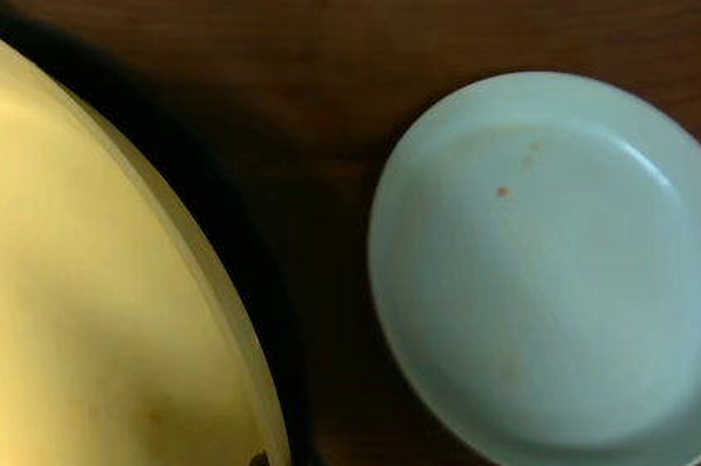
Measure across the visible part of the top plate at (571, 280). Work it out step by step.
Actual size ≈ 18.6 cm
Opposite edges: (447, 97), (691, 464)
Size in pixels = √((691 − 447)² + (464 − 97)²) = 441 px
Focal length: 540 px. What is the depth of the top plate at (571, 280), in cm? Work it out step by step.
Distance from the camera = focal length × actual size ÷ size in pixels = 540 × 18.6 ÷ 441 = 22.8 cm
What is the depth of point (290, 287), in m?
0.24
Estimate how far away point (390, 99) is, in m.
0.26
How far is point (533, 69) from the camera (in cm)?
28.0
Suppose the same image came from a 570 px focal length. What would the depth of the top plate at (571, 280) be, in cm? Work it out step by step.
Distance from the camera = focal length × actual size ÷ size in pixels = 570 × 18.6 ÷ 441 = 24.0 cm
